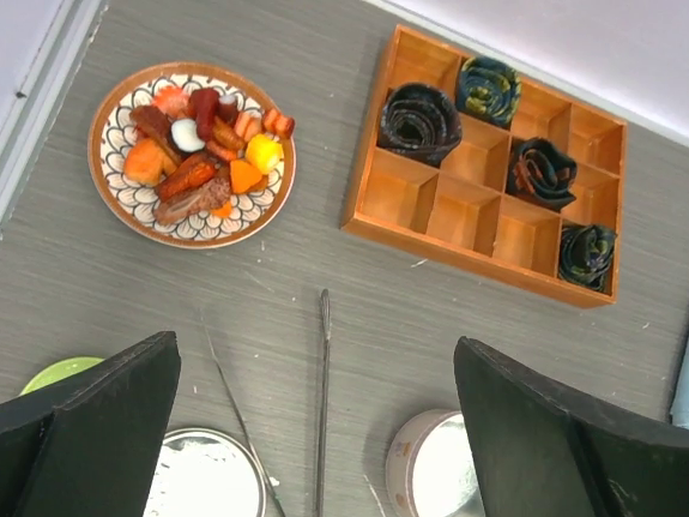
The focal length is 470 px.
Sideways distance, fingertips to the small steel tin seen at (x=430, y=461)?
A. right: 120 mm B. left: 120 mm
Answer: A
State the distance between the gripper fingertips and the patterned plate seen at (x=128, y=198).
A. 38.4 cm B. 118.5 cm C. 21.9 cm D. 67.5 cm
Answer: A
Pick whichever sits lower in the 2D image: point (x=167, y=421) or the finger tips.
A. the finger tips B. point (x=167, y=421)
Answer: B
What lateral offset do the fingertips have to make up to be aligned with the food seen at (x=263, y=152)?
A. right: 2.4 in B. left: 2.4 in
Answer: B
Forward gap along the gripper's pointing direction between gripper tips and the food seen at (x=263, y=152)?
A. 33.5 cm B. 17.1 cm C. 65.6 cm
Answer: A
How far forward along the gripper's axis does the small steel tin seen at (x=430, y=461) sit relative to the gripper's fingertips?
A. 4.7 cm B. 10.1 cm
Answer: B
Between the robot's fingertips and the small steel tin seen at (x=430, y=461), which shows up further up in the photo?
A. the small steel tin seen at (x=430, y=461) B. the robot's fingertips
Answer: B
